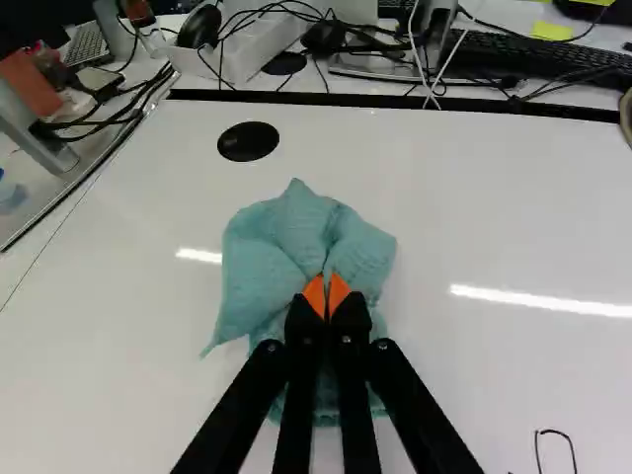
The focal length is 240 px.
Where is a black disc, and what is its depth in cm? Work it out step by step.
Position in the image: (249, 140)
Endpoints: (218, 141), (278, 141)
Size in pixels = 278 - 218 = 60 px
Real size ≈ 8.7 cm
Distance from the camera = focal length × real size / size in pixels = 240 × 8.7 / 60 = 34.8 cm
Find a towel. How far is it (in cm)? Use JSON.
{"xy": [297, 236], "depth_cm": 22.3}
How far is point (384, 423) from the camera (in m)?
0.171
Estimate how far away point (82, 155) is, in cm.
39.0
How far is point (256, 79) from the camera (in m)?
0.407
